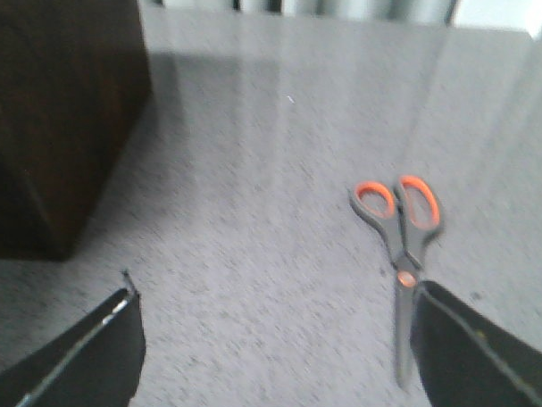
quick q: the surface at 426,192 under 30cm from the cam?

no

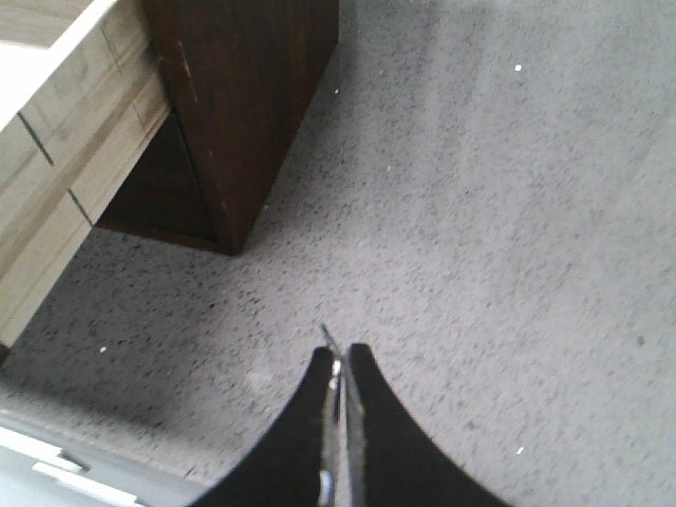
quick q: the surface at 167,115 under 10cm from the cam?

no

